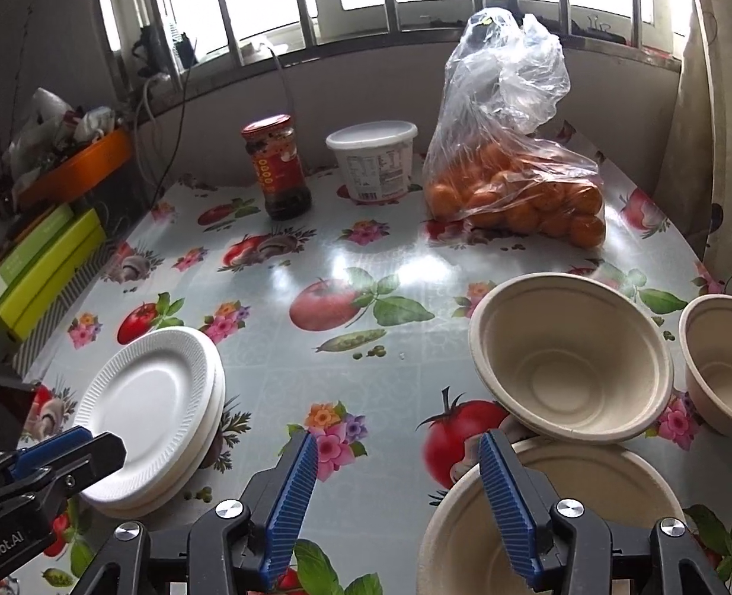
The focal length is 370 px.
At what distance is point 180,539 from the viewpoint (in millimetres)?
64

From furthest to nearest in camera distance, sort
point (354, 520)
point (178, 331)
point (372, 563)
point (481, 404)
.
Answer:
point (178, 331) > point (481, 404) > point (354, 520) > point (372, 563)

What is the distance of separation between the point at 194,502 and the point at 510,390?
227 mm

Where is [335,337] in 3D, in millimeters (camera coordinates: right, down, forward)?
(-25, 32, 295)

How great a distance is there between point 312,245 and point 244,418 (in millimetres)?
221

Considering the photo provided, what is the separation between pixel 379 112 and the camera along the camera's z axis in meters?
0.563

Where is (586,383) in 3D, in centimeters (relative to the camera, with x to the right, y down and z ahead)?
(14.9, 5.5, 20.9)

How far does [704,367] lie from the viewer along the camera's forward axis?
18.8 centimetres

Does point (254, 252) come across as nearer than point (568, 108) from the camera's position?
Yes

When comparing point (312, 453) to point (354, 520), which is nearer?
point (312, 453)

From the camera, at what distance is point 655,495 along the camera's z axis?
11.3cm

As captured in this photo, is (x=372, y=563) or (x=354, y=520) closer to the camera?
(x=372, y=563)

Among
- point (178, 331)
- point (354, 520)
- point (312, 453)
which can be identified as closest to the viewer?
point (312, 453)

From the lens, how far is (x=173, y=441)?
0.213 meters

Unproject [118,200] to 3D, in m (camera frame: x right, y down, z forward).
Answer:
(-0.529, -0.222, 0.629)

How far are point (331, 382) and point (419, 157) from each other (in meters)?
0.448

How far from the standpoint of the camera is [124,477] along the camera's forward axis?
0.203 meters

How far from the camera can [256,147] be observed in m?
0.413

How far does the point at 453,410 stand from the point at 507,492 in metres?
0.148

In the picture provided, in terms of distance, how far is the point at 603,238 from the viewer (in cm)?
31.1

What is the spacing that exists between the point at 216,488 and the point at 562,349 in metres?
0.262

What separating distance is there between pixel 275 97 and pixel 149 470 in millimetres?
597

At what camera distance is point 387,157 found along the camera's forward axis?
420 mm
